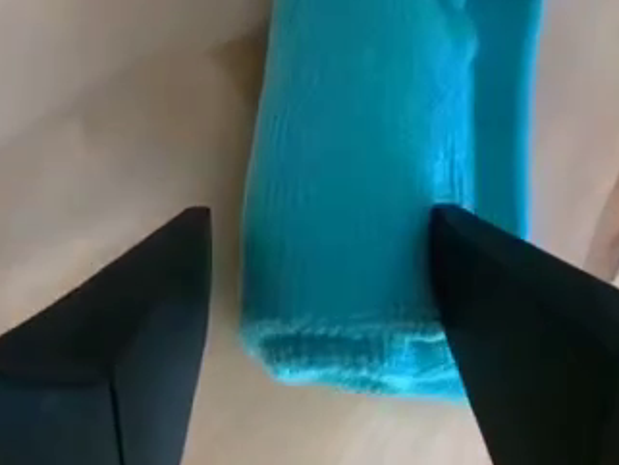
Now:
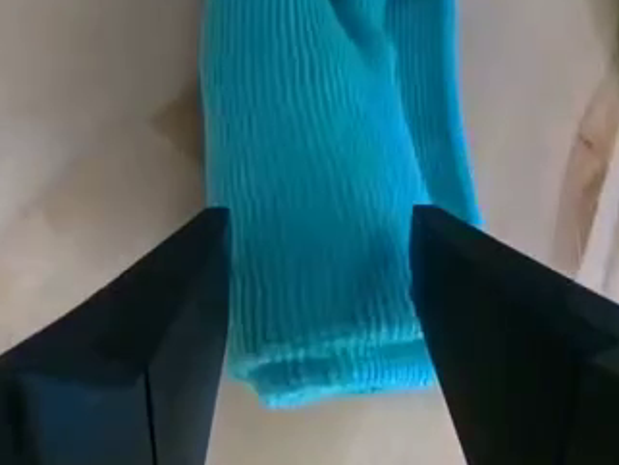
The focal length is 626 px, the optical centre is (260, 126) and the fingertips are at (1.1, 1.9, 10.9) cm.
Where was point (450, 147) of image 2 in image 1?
[511, 158]
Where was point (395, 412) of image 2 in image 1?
[397, 415]
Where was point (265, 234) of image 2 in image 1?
[311, 196]
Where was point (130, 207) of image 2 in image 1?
[172, 134]
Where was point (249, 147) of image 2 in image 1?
[311, 103]
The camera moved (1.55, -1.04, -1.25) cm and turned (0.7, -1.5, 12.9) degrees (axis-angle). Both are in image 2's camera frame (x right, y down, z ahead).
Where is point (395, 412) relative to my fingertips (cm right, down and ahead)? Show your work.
In image 1: (397, 415)
Lens distortion: small
With the camera's turn undone = (397, 415) rotated by (-0.7, 1.5, -12.9) degrees = (478, 386)
Disparity in x = 478 - 395 = 83 px
Pixels from centre = 478 - 260 = 218 px
Depth = (focal length * move right - pixels from centre * move ahead) / disparity = (626 * 1.55 - 218 * (-1.25)) / 83 = (970.3 - (-272.5)) / 83 = 1242.8 / 83 = 15.0 cm
Right of the camera = (x - centre x) * depth / focal length = (395 - 260) * 15.0 / 626 = 3.2 cm
Down from the camera = (y - centre y) * depth / focal length = (412 - 126) * 15.0 / 626 = 6.9 cm
From the fingertips = (right, down, depth) - fingertips = (3.2, 6.9, 15.0) - (1.1, 1.9, 10.9) = (2.1, 5.0, 4.1) cm
Between the fingers? no
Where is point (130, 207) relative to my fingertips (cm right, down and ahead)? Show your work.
In image 1: (172, 134)
Lens distortion: small
With the camera's turn undone = (172, 134) rotated by (-0.7, 1.5, -12.9) degrees = (193, 159)
Disparity in x = 193 - 130 = 63 px
Pixels from centre = 193 - 260 = -67 px
Depth = (focal length * move right - pixels from centre * move ahead) / disparity = (626 * 1.55 - (-67) * (-1.25)) / 63 = (970.3 - 83.75) / 63 = 886.55 / 63 = 14.1 cm
Right of the camera = (x - centre x) * depth / focal length = (130 - 260) * 14.1 / 626 = -2.9 cm
Down from the camera = (y - centre y) * depth / focal length = (207 - 126) * 14.1 / 626 = 1.8 cm
From the fingertips = (right, down, depth) - fingertips = (-2.9, 1.8, 14.1) - (1.1, 1.9, 10.9) = (-4.0, -0.1, 3.2) cm
Between the fingers? no
